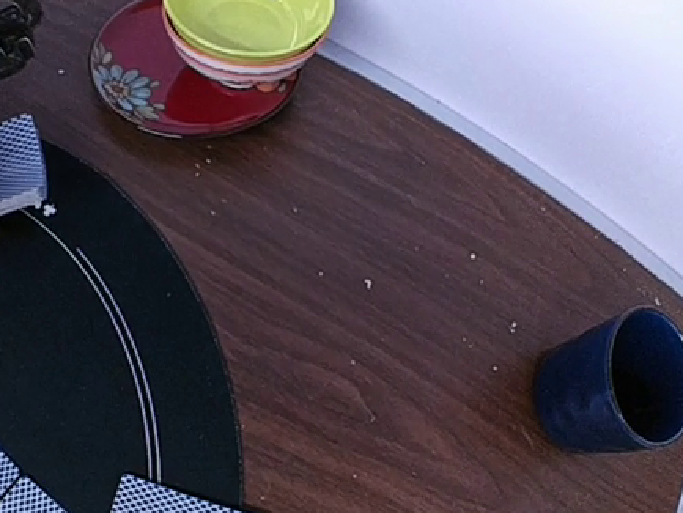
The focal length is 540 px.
Point (x=583, y=389) appears at a camera distance of 29.9 centimeters.
Looking through the camera, point (x=227, y=373) is about 30.2 centimeters away.
Between point (x=110, y=491) and point (x=406, y=284), the one closer to the camera is point (x=110, y=491).
Point (x=534, y=153) and point (x=43, y=335) differ in depth, and the closer of them is point (x=43, y=335).
From the viewpoint of this photo, point (x=188, y=490) is 26.9 centimeters away.
